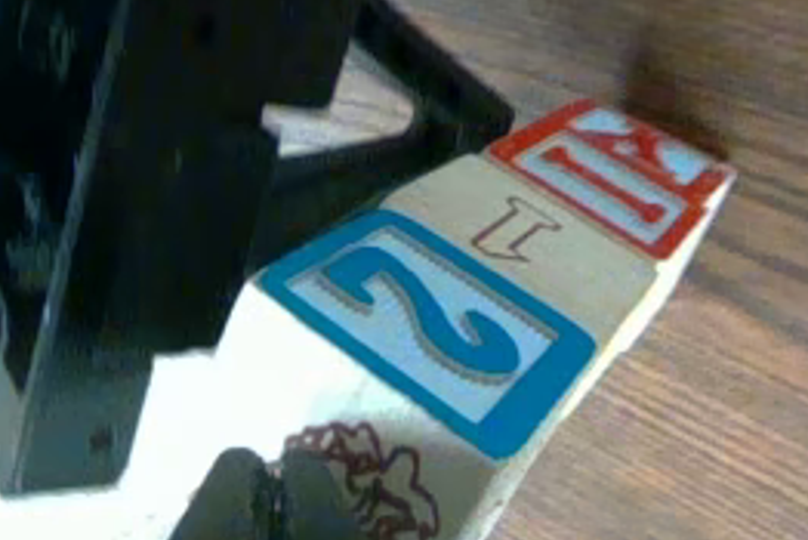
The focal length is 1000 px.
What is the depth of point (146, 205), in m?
0.100
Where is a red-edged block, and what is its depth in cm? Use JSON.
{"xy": [633, 180], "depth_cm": 16.8}
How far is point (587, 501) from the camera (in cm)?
20.5
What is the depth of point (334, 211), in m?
0.160
